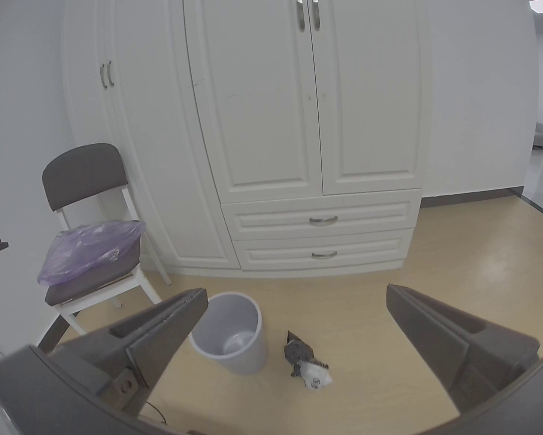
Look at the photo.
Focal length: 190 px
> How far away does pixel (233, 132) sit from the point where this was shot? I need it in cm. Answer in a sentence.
The depth of pixel (233, 132) is 60.5 centimetres.
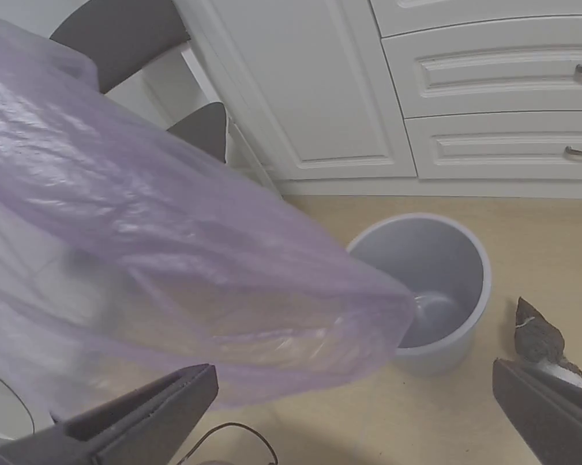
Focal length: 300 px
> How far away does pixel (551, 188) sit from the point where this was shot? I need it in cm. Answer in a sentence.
The depth of pixel (551, 188) is 52.8 centimetres.
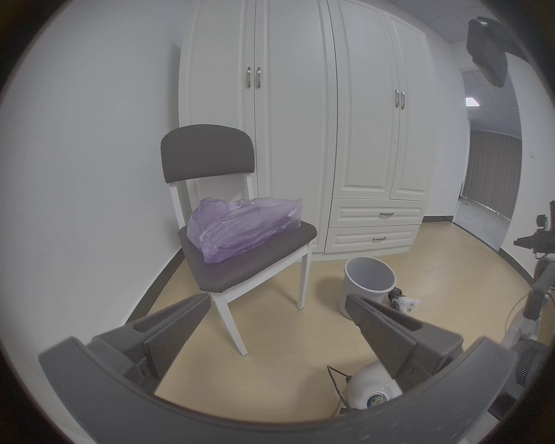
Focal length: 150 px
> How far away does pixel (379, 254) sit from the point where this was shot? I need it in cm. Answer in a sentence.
The depth of pixel (379, 254) is 97.5 centimetres.
